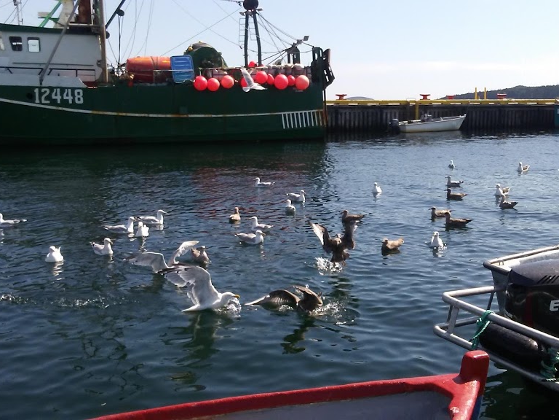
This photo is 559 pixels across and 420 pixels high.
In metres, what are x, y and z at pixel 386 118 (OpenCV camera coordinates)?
(10.02, -8.53, 58.07)

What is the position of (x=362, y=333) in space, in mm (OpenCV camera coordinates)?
(1345, 1991, 10063)

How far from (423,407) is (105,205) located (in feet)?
59.3

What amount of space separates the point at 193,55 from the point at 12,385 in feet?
118

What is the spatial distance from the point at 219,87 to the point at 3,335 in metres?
31.3

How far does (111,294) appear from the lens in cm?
1217

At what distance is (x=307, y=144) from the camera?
1716 inches

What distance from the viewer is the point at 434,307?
11.1 metres

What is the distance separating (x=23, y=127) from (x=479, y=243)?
30197mm

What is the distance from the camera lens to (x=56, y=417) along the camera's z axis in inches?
307

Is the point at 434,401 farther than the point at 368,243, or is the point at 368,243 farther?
the point at 368,243

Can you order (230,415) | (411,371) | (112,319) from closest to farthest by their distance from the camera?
(230,415)
(411,371)
(112,319)

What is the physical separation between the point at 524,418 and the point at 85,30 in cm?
3870

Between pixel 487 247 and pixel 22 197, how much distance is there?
16503 mm

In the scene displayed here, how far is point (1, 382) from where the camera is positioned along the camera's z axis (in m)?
8.75

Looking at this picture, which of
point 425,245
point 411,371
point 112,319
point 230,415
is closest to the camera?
point 230,415

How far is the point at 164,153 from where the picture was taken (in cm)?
3703

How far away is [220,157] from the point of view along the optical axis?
35727 mm

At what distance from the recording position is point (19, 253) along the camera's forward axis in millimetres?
15411

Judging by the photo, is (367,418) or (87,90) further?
(87,90)

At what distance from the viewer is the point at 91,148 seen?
38902 millimetres

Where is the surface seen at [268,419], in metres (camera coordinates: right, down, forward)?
(-0.10, 1.86, 5.58)
